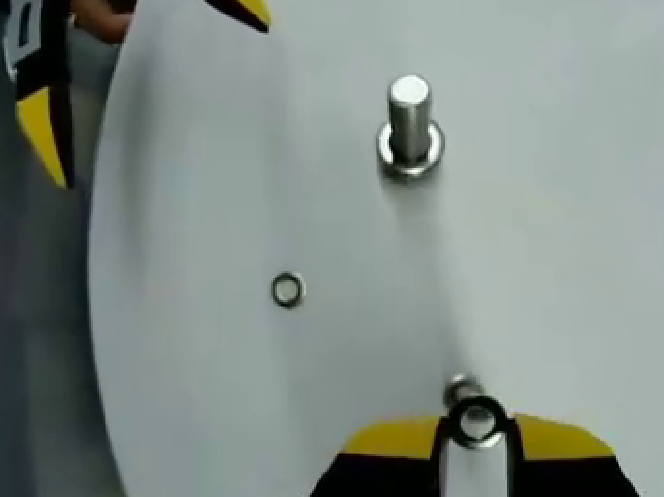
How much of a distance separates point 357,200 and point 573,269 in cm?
12.4

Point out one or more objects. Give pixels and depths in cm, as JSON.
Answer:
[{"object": "small washer", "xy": [475, 422], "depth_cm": 12.1}]

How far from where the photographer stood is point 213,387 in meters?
0.215

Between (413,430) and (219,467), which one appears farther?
(219,467)

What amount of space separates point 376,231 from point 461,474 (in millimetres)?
135

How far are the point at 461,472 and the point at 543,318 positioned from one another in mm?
92

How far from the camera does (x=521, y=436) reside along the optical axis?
0.090 m

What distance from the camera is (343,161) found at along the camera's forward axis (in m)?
0.229

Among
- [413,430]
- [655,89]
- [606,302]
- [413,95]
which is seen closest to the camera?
[413,430]

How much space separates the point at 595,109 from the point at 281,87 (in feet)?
0.660

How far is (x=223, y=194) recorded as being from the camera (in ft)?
0.787

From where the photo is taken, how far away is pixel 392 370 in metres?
0.198

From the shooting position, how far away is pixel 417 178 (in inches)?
8.57

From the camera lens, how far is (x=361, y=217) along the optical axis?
0.719ft

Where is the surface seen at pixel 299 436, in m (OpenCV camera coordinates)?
(-0.022, 0.096, 0.200)

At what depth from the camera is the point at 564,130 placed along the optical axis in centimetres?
20.8

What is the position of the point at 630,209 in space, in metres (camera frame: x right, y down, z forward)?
(0.168, -0.022, 0.189)

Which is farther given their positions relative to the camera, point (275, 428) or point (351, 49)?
point (351, 49)
